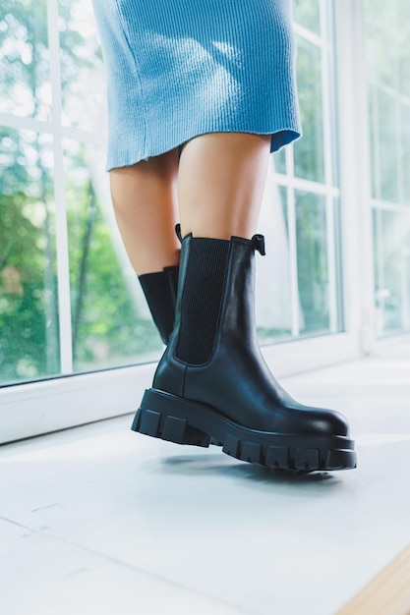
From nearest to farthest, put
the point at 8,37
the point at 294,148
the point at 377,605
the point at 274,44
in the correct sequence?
the point at 377,605, the point at 274,44, the point at 8,37, the point at 294,148

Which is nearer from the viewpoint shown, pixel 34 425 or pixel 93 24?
pixel 34 425

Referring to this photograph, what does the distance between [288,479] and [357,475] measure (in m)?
0.09

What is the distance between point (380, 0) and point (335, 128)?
2.69 feet

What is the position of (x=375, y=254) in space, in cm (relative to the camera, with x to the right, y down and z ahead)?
(72, -22, 259)

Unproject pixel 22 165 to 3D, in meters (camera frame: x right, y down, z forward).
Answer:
(-0.36, -0.28, 1.21)

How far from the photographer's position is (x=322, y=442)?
2.21 ft

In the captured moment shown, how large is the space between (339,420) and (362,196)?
1.59 metres

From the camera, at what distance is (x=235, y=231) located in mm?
771

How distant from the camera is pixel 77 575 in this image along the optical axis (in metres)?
0.48

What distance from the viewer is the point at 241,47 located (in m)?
0.76

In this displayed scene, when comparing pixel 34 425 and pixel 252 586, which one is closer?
pixel 252 586

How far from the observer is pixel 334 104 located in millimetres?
2113

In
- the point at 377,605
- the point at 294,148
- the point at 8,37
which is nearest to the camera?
the point at 377,605

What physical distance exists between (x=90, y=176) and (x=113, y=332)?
0.66 m

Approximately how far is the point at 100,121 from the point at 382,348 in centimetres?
131

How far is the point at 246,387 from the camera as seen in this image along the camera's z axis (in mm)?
735

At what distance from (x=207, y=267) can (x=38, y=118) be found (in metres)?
0.62

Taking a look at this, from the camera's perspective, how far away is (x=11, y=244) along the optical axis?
1.30 meters

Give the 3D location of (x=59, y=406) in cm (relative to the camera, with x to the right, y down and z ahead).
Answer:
(-26, 18, 110)

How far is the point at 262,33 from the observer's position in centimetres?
76

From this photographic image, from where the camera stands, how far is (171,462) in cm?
84

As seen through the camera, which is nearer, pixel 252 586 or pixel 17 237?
pixel 252 586
